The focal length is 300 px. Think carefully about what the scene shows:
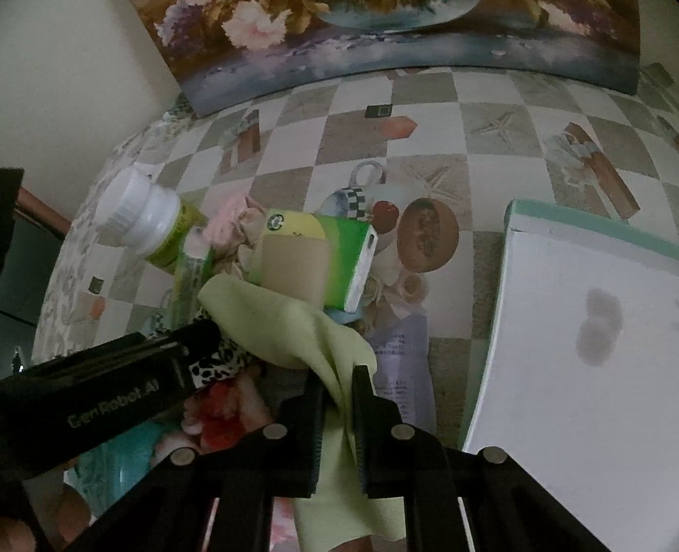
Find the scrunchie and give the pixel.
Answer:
[216, 365]

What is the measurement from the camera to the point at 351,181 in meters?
0.222

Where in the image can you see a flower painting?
(377, 13)

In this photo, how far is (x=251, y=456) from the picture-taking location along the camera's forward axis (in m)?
0.066

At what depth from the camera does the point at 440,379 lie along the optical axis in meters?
0.150

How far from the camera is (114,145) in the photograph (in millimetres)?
547

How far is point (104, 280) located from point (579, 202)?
18.98 inches

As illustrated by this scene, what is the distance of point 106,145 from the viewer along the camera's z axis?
1.800ft

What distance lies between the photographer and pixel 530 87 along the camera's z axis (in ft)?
0.674

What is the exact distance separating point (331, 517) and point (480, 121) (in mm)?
280

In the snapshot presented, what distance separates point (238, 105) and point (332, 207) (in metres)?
0.261

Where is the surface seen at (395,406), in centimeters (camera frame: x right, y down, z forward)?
(1.9, 4.2, 9.1)

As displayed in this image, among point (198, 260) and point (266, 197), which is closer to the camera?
point (198, 260)

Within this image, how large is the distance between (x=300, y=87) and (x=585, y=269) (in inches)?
13.57

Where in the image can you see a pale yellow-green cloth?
(289, 326)

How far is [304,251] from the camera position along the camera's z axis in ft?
0.471

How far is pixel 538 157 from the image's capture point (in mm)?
176

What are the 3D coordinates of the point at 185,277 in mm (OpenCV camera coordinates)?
(-101, 0, 178)

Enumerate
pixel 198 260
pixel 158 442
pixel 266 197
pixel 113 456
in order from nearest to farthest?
pixel 113 456
pixel 158 442
pixel 198 260
pixel 266 197

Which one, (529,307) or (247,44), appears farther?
(247,44)
